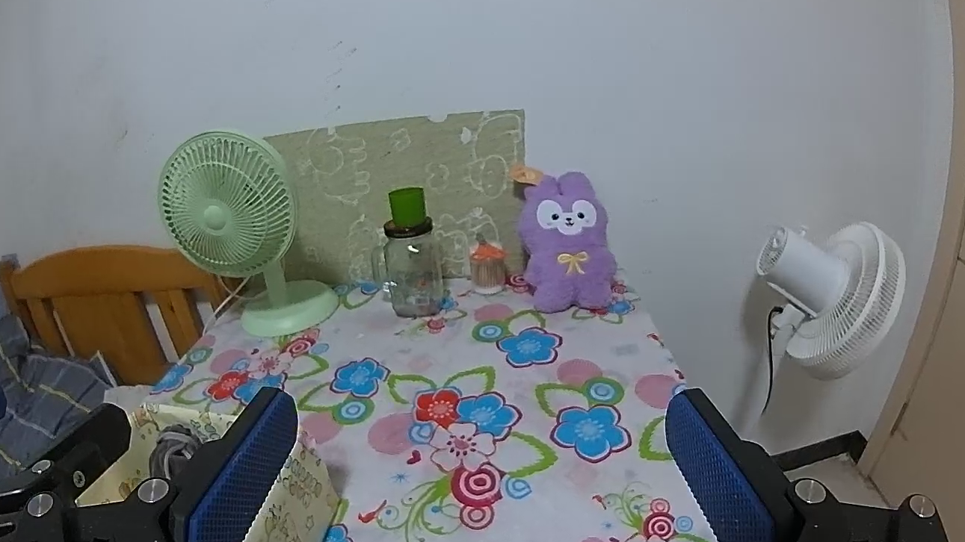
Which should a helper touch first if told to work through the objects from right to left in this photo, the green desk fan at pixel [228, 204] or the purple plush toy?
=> The purple plush toy
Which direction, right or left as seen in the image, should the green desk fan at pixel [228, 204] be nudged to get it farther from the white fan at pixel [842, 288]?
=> Left
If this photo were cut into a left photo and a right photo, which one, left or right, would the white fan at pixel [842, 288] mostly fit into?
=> Right
